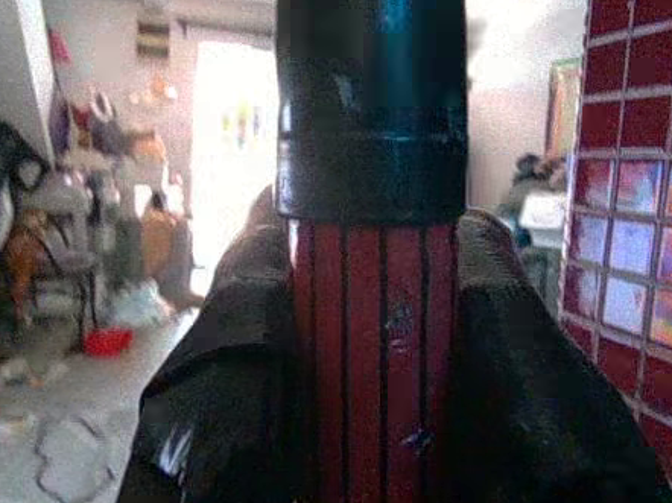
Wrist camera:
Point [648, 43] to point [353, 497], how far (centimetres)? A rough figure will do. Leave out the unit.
50

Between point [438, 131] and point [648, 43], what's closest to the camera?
point [438, 131]

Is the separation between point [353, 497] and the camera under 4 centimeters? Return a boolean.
False

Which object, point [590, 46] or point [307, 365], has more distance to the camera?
point [590, 46]

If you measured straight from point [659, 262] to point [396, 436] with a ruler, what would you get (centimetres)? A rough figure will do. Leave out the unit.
47

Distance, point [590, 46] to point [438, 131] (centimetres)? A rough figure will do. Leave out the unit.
53

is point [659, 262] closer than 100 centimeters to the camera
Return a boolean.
True

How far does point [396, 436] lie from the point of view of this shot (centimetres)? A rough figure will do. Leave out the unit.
7

